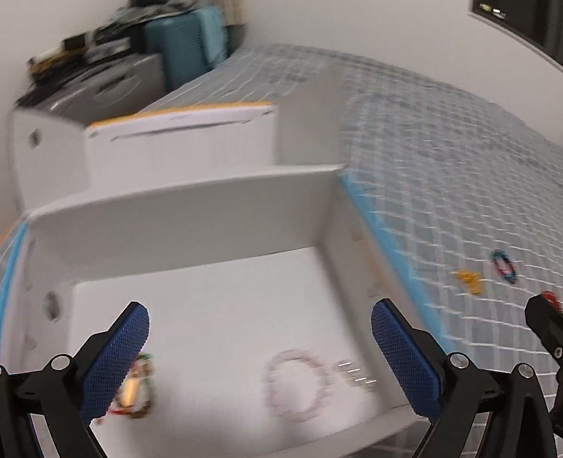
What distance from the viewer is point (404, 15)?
2.576 ft

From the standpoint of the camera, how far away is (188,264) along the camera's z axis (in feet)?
1.028

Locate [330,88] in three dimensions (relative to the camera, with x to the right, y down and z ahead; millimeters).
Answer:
(57, -155, 277)

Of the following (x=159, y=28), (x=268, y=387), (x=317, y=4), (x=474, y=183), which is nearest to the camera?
(x=268, y=387)

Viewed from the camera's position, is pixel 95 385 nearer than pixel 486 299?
Yes

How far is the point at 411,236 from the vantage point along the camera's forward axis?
0.387 meters

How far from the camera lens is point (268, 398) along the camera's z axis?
0.228 m

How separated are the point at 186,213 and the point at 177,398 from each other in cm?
18.3

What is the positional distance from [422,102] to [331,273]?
0.825 metres

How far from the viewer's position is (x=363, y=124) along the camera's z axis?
67.0 centimetres

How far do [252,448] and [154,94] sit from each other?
92.8 centimetres

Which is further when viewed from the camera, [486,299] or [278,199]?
[486,299]

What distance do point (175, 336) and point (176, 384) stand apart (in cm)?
5.3

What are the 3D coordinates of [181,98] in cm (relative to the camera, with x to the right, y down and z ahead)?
(-28.3, -37.7, 69.9)

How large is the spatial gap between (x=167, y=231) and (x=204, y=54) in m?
0.931

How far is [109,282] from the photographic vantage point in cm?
28.6

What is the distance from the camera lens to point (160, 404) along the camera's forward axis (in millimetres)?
208

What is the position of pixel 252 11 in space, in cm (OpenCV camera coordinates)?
(-10.8, -97.2, 96.0)

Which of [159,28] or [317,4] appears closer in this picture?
[159,28]

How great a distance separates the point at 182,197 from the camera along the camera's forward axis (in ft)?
0.798

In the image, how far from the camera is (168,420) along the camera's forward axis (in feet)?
0.653

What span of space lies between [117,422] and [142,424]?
2.8 cm

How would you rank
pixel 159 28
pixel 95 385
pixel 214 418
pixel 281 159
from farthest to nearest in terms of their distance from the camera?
pixel 159 28 → pixel 281 159 → pixel 214 418 → pixel 95 385
